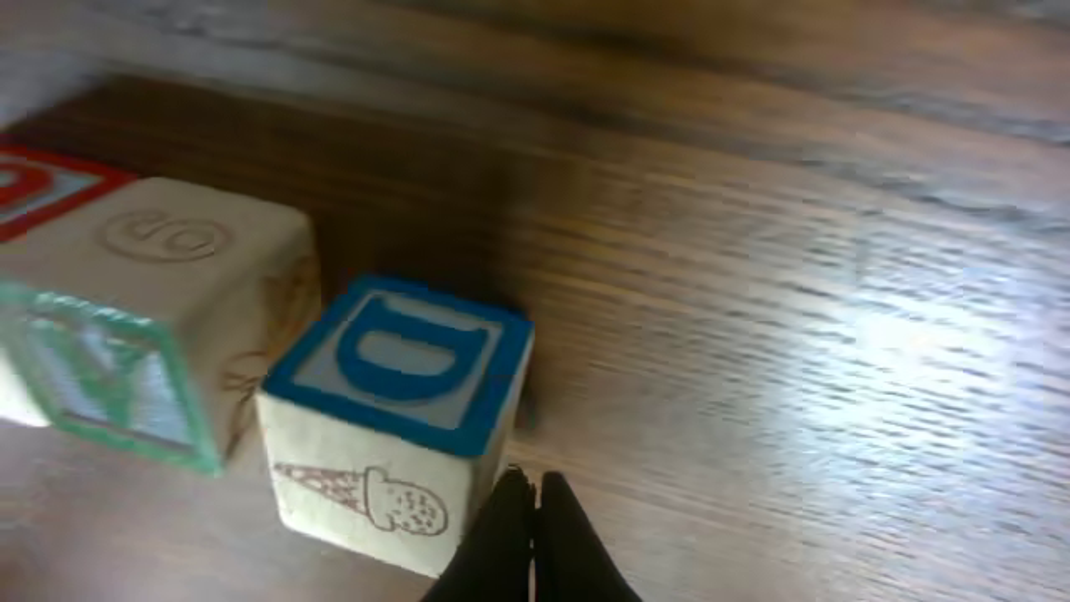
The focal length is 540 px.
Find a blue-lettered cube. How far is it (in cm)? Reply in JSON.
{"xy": [388, 395], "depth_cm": 6.7}
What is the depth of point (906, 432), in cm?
8.3
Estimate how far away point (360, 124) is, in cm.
7.5
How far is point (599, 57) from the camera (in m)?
0.064
